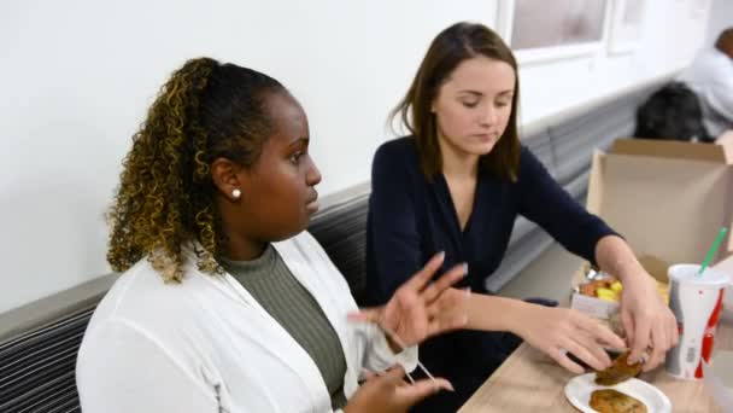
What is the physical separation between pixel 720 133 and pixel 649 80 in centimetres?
166

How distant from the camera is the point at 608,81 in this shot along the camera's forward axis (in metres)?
4.02

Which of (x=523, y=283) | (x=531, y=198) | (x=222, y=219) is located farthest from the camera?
(x=523, y=283)

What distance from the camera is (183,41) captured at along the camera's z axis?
1.27 metres

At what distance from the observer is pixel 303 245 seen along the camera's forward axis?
1161 mm

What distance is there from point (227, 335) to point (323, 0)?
1.03 m

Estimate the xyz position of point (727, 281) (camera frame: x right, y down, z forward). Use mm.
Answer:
(589, 123, 1007)

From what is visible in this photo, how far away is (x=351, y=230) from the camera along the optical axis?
1604mm

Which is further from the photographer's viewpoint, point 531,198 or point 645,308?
point 531,198

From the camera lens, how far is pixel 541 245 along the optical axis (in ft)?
8.78

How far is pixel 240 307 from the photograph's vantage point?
3.01 feet

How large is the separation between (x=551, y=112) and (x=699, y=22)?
3.99 m

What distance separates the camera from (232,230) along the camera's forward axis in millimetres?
937

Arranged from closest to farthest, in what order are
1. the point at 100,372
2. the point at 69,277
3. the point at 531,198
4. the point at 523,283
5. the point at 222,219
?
the point at 100,372 → the point at 222,219 → the point at 69,277 → the point at 531,198 → the point at 523,283

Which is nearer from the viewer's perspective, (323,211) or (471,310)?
(471,310)

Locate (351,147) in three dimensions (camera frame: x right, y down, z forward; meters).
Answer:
(-0.05, -0.18, 1.85)

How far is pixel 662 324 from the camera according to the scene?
1.02 metres

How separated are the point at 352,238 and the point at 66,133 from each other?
2.47ft

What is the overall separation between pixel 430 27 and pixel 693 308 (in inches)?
55.2

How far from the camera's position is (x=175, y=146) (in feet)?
2.79

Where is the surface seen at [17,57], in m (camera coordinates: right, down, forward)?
(-0.55, -0.24, 0.98)

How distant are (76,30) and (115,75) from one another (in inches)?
4.2

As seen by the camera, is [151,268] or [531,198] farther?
[531,198]
